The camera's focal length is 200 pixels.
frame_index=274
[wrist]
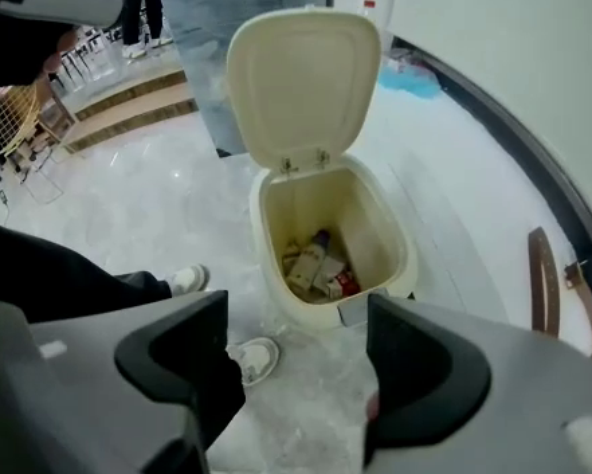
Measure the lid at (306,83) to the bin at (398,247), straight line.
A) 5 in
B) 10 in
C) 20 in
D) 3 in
B) 10 in
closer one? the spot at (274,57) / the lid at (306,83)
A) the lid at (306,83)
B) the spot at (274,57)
B) the spot at (274,57)
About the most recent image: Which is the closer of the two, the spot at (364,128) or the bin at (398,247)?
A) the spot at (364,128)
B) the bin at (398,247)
B) the bin at (398,247)
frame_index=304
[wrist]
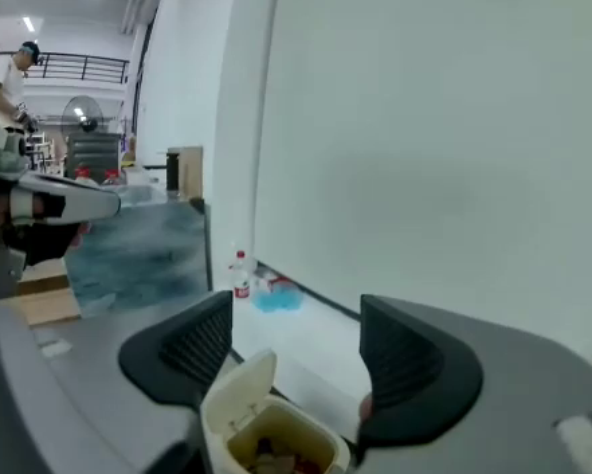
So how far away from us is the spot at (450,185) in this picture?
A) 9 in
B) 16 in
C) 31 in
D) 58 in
B) 16 in
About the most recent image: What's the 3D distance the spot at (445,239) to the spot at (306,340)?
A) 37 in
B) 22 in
B) 22 in
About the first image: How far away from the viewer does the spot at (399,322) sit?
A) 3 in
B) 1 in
A) 3 in
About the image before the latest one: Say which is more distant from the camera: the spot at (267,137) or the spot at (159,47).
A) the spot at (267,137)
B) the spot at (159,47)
B) the spot at (159,47)
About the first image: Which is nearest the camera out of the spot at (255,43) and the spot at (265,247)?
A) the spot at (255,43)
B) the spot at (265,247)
A) the spot at (255,43)
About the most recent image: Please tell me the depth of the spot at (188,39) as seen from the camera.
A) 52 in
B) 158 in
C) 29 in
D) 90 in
C) 29 in
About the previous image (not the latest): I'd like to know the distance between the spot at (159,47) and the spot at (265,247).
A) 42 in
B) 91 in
B) 91 in
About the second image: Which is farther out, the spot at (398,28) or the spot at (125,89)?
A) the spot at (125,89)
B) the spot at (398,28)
A) the spot at (125,89)
